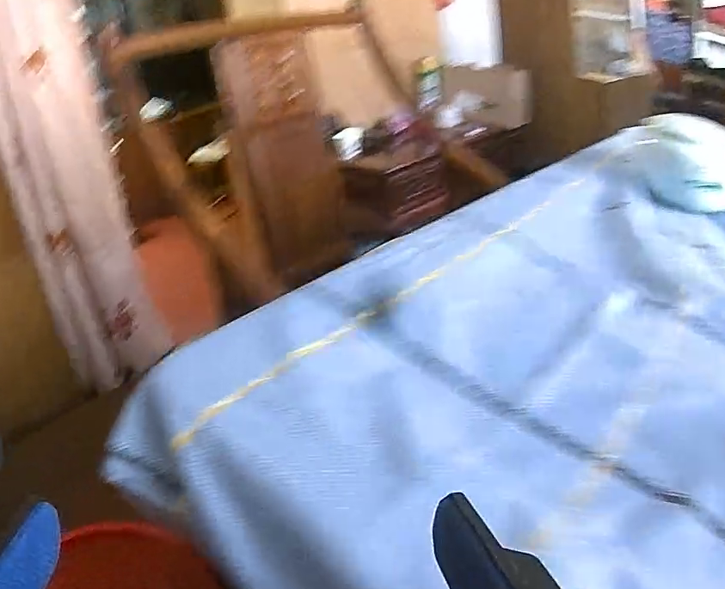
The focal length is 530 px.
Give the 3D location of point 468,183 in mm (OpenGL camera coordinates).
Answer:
(199, 204, -953)

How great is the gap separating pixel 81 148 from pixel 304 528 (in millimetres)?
1482

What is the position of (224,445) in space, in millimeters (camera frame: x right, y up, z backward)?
(-60, -67, -223)

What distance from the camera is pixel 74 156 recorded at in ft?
4.342

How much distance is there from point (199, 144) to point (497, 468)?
11.529 feet

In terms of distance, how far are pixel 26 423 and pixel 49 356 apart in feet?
0.792

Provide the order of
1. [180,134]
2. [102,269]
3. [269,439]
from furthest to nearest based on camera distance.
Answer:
[180,134] → [102,269] → [269,439]

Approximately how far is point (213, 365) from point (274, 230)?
62.9cm

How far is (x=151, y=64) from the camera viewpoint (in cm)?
331.4

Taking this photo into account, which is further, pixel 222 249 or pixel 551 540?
pixel 222 249

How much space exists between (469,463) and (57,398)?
1649mm

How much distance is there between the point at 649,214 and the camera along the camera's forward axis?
18.99 inches

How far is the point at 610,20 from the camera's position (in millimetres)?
2487

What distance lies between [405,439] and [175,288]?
2.278m

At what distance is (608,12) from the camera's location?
96.04 inches

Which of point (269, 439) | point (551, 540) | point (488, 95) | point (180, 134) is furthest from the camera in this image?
point (180, 134)

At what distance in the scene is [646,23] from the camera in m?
3.822

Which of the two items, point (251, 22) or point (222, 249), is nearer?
point (222, 249)

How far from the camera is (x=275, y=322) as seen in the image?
0.306 metres

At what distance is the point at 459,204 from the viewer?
1.008 metres

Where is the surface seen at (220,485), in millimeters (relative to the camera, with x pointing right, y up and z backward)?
(-59, -82, -211)

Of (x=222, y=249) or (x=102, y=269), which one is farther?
(x=102, y=269)

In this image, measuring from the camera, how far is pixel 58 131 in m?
1.263
